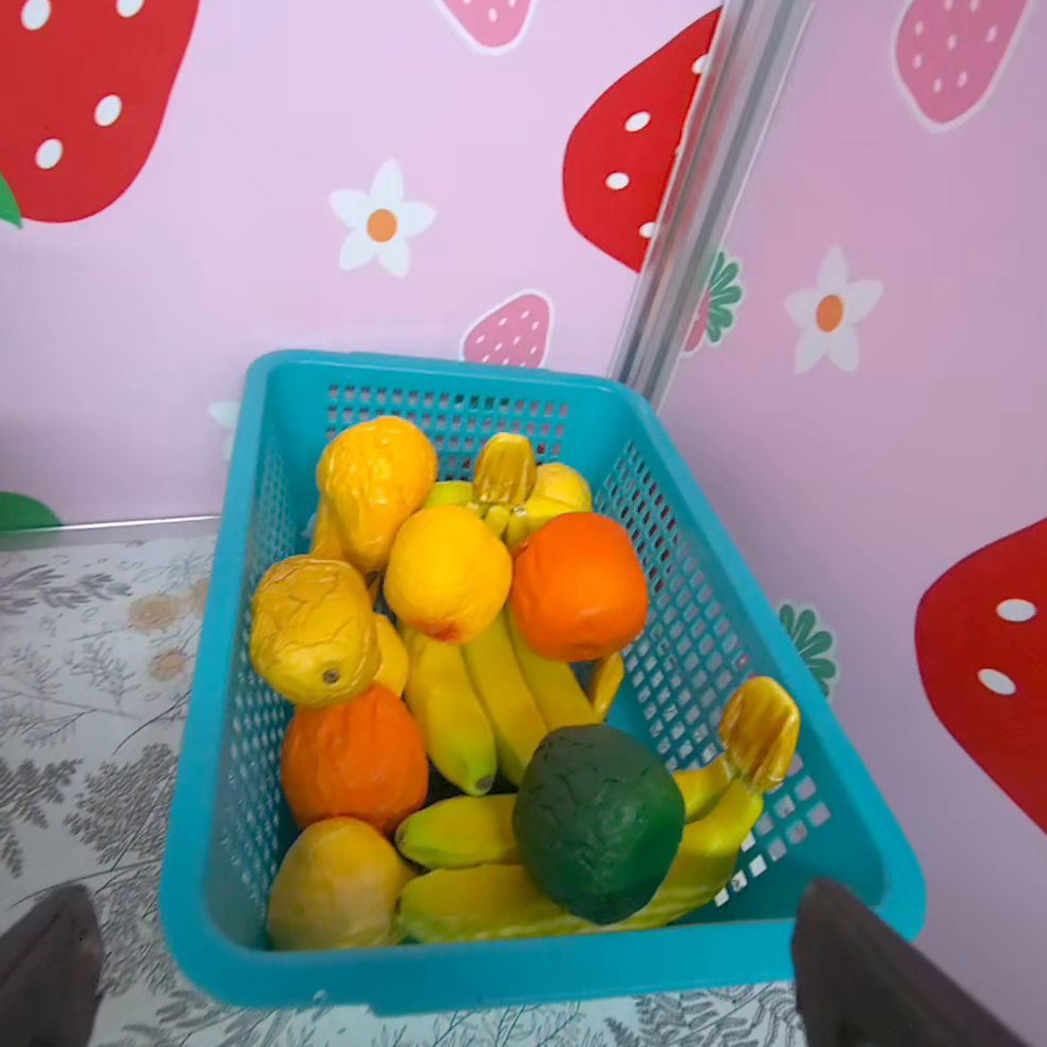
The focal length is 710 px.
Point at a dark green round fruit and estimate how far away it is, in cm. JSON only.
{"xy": [601, 799], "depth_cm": 26.3}
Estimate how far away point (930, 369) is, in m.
0.337
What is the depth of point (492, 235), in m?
0.455
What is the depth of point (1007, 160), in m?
0.299
